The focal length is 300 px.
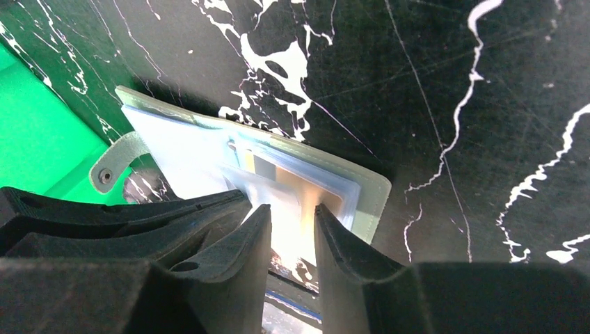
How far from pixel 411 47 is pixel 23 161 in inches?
10.75

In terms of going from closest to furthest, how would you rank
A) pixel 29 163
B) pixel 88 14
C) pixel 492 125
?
1. pixel 492 125
2. pixel 88 14
3. pixel 29 163

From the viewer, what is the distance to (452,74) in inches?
3.26

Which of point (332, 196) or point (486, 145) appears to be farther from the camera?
point (332, 196)

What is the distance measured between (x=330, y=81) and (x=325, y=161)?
0.133ft

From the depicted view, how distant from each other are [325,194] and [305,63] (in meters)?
0.066

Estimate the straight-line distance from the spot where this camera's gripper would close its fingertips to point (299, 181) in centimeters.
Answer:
1.6

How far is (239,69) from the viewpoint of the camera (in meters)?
0.122

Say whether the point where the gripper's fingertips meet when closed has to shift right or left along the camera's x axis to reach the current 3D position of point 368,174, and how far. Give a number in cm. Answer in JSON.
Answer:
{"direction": "right", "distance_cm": 3.9}

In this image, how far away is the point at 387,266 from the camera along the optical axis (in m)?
0.073

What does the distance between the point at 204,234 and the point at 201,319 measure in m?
0.119

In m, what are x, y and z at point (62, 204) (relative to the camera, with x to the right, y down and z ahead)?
(-0.102, 0.015, 0.131)

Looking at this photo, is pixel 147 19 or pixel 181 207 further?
pixel 181 207

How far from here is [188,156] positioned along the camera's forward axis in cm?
19.0

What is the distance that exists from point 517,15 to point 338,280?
0.072 metres

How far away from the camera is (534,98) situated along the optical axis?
77 millimetres

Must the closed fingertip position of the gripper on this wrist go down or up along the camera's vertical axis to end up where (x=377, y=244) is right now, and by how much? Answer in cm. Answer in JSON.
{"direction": "down", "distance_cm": 2.4}

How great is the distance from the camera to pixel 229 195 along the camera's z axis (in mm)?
189

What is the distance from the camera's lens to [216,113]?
0.502 ft

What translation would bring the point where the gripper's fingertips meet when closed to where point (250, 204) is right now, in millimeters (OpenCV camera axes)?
(-22, 5, 48)

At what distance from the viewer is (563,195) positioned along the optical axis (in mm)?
93

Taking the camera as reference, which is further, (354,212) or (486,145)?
(354,212)

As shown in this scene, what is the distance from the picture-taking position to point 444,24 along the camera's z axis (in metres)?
0.075

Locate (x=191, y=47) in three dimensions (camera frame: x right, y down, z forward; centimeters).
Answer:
(-4.4, -5.1, 12.6)

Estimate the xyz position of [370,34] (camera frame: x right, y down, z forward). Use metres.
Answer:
(0.021, -0.039, 0.086)

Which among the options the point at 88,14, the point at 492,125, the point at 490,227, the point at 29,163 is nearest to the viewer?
the point at 492,125

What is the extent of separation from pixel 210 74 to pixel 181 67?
0.057 feet
